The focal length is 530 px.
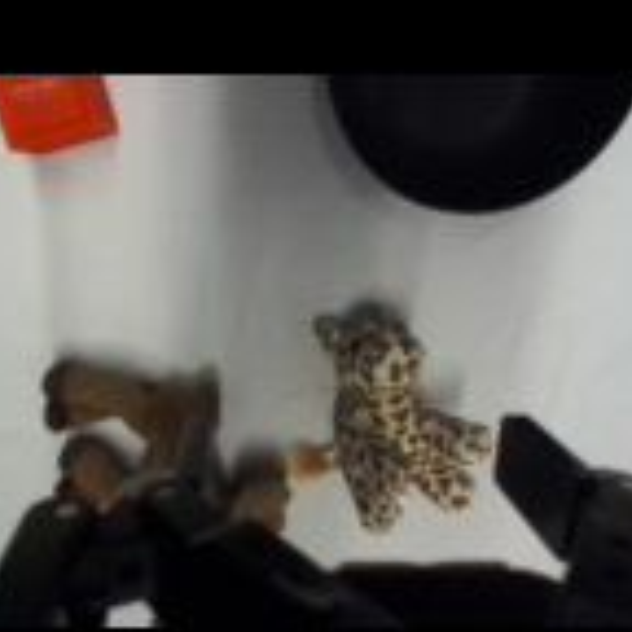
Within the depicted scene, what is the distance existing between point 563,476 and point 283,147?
292 mm

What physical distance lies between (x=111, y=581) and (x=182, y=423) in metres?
0.26

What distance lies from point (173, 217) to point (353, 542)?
0.29m

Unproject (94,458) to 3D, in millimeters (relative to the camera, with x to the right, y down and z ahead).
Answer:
(-159, 102, 361)

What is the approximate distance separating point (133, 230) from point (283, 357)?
139 millimetres

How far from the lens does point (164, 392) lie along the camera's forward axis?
357 millimetres

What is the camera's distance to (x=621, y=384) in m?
0.42

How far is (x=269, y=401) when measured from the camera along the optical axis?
1.303ft

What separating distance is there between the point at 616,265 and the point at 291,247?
0.761 feet

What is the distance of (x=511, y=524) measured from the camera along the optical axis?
44.2 centimetres

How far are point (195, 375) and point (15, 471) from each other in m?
0.16

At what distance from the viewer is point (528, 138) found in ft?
1.18

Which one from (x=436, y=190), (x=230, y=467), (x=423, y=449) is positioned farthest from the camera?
(x=230, y=467)

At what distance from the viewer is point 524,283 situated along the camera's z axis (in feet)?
1.31

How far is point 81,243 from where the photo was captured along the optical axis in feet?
1.18

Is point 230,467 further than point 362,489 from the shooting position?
Yes

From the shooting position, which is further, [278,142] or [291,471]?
[291,471]

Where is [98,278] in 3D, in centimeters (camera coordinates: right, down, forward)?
(-15.3, -2.6, 36.4)

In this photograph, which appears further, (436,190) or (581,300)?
(581,300)

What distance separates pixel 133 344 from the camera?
1.236ft

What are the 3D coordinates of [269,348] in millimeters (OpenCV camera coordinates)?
(-34, 25, 388)

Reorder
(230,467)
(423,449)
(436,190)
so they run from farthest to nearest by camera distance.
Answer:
(230,467) > (423,449) > (436,190)

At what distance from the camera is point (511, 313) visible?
40.3cm
